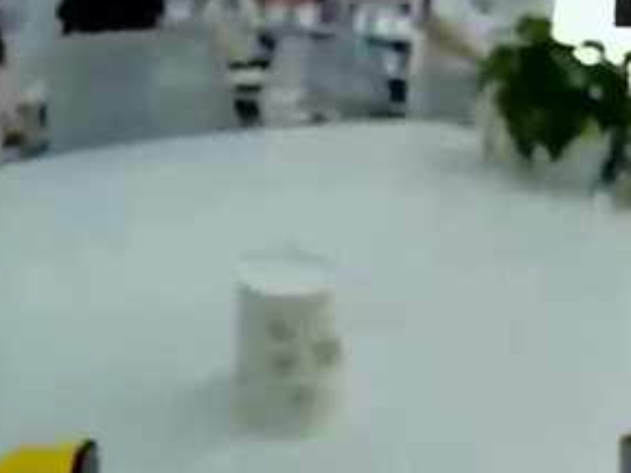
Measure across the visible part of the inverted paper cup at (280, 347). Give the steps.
Real size: about 5.4 cm
Endpoints: (237, 347), (340, 347)
Size in the image = 340 - 237 = 103 px
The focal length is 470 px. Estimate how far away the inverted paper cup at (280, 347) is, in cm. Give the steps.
Depth = focal length * real size / size in the image = 470 * 5.4 / 103 = 24.6 cm
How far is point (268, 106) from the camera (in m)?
2.612
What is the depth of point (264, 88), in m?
2.581
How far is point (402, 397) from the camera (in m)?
0.273
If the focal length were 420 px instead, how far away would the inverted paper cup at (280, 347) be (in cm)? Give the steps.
Depth = focal length * real size / size in the image = 420 * 5.4 / 103 = 22.0 cm
